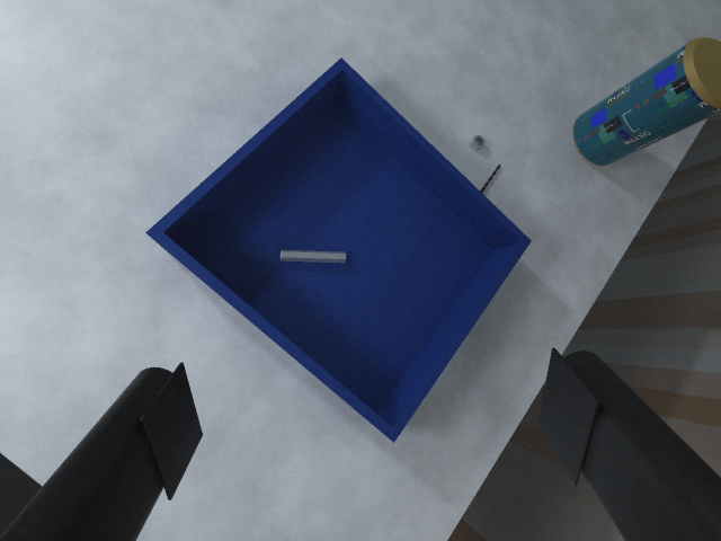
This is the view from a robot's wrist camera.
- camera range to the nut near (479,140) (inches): 15.0
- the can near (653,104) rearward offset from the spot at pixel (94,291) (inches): 2.4
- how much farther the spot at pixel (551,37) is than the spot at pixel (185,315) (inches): 5.9
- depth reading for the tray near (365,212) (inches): 13.2
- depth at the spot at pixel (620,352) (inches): 28.4
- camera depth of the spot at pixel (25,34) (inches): 11.3
